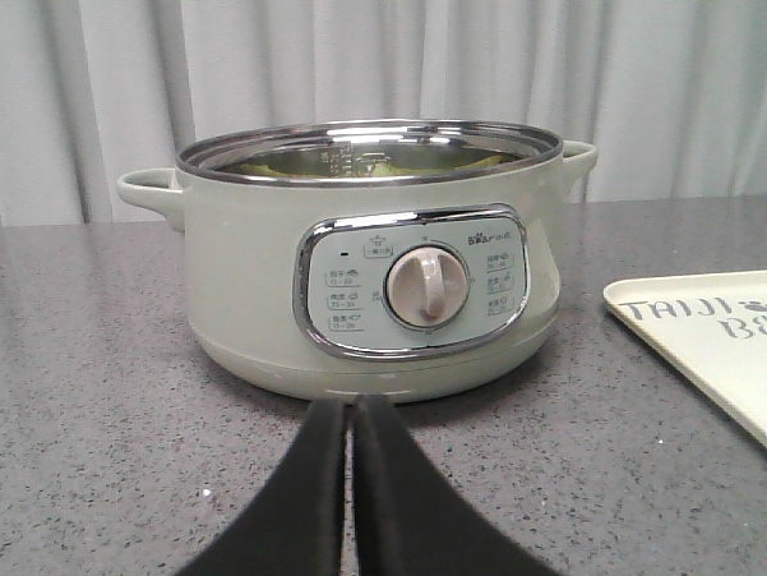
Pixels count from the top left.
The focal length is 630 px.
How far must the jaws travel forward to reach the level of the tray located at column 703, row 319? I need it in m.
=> Looks like 0.291 metres.
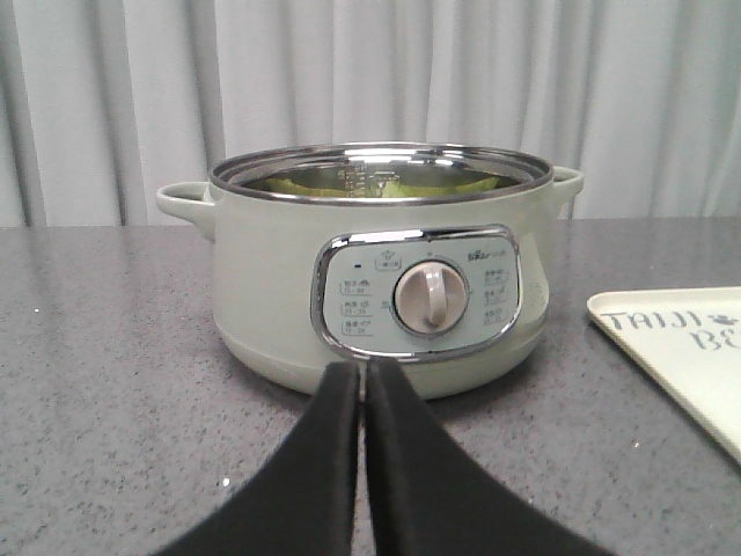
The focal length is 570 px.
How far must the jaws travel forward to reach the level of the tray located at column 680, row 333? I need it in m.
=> Looks like 0.281 metres.
